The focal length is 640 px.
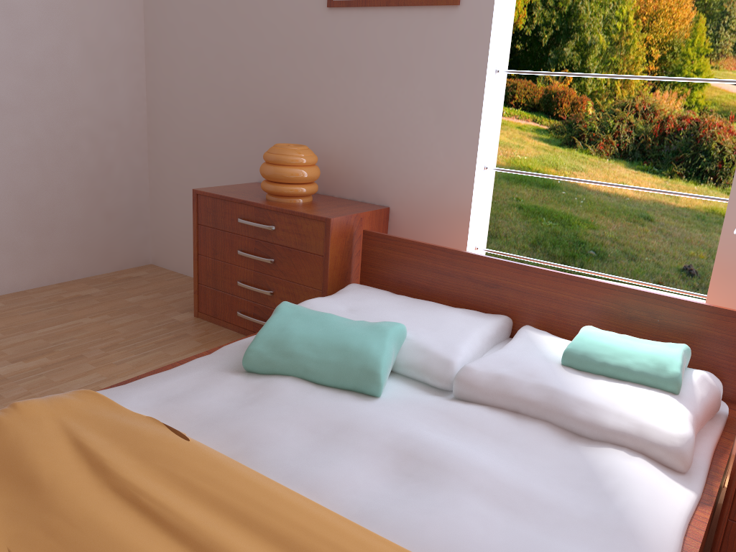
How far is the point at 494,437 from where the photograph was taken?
62.3 inches

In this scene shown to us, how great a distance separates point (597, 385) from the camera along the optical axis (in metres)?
1.70

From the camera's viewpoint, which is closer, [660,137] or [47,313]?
[47,313]

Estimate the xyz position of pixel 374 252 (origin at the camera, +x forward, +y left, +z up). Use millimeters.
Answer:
(2576, -28, 94)

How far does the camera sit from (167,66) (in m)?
3.46

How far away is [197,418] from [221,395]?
0.11 m

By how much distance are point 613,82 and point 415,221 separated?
84.9 inches

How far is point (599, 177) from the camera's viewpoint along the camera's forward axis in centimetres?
423

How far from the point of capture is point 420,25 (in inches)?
100

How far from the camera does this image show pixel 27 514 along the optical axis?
116 centimetres

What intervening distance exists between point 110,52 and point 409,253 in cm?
209

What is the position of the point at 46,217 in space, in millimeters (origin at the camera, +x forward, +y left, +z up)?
(3295, 1663, 303)

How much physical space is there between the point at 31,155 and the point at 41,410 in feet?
6.94

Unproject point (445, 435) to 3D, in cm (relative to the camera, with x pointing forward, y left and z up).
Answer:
(158, -19, -39)

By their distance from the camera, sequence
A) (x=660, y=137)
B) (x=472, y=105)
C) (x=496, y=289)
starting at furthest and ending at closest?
1. (x=660, y=137)
2. (x=472, y=105)
3. (x=496, y=289)

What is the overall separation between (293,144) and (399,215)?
0.57m

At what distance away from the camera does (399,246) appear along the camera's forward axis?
2.50m

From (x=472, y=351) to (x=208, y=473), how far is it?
0.95 m

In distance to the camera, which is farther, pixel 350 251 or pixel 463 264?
pixel 350 251

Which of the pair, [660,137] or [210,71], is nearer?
[210,71]

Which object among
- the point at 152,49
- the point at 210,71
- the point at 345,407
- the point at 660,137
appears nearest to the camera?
the point at 345,407

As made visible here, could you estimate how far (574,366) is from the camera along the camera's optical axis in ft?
5.84

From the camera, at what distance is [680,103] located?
12.8 ft
